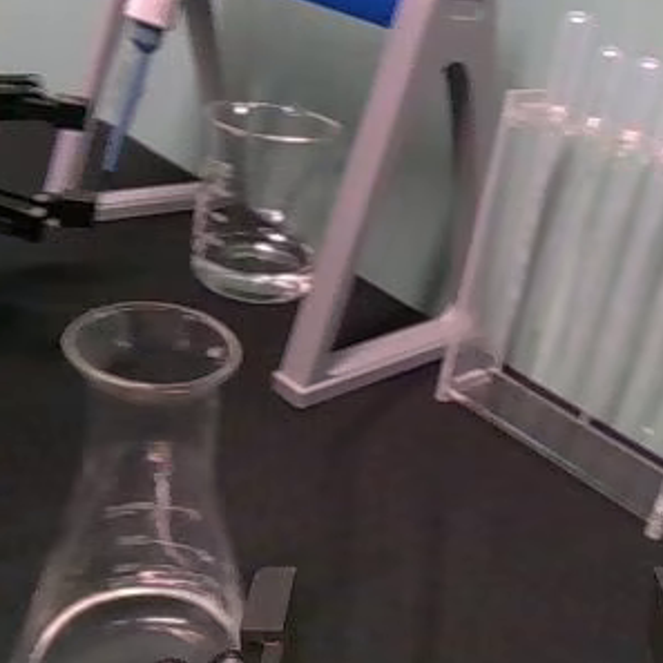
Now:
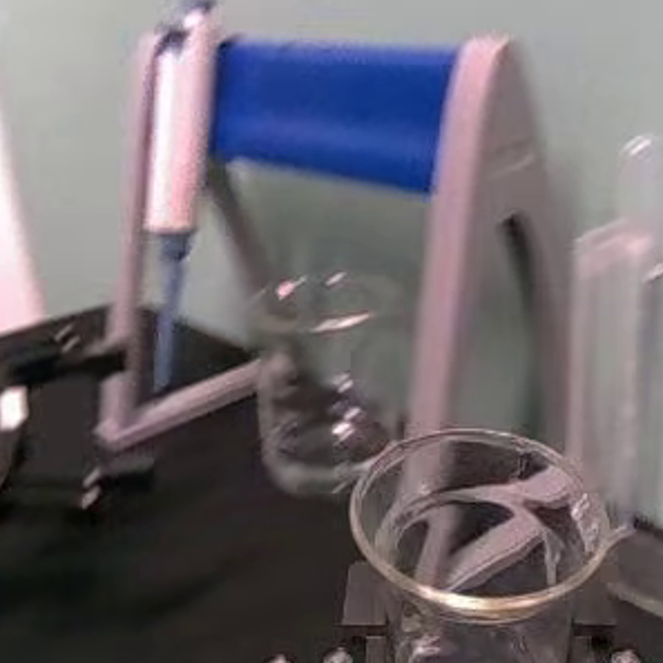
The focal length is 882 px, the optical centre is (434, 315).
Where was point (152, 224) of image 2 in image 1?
[131, 12]
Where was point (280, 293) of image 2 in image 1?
[234, 109]
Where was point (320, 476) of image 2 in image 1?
[241, 281]
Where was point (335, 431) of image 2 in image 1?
[259, 249]
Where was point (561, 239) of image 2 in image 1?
[496, 99]
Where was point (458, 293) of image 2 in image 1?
[396, 116]
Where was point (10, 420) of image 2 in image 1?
out of view
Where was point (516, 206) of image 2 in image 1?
[462, 56]
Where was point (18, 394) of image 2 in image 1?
out of view
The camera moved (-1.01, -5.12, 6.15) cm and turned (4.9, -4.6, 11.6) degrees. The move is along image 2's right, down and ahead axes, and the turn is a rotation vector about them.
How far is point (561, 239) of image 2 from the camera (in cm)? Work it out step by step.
In image 1: (496, 99)
Lens distortion: small
Corrected for the turn = (496, 99) rotated by (-4.9, 4.6, -11.6) degrees = (529, 161)
Parallax in y = 161 - 239 = -78 px
Pixels from centre = 161 - 315 = -154 px
Depth = (focal length × move down - pixels from centre × move ahead) / parallax = (882 × (-5.12) - (-154) × 6.15) / (-78) = (-4515.84 - (-947.1)) / (-78) = -3568.74 / (-78) = 45.8 cm
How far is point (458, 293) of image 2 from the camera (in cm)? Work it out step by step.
In image 1: (396, 116)
Lens distortion: small
Corrected for the turn = (396, 116) rotated by (-4.9, 4.6, -11.6) degrees = (435, 198)
Parallax in y = 198 - 293 = -95 px
Pixels from centre = 198 - 315 = -117 px
Depth = (focal length × move down - pixels from centre × move ahead) / parallax = (882 × (-5.12) - (-117) × 6.15) / (-95) = (-4515.84 - (-719.55)) / (-95) = -3796.29 / (-95) = 40.0 cm
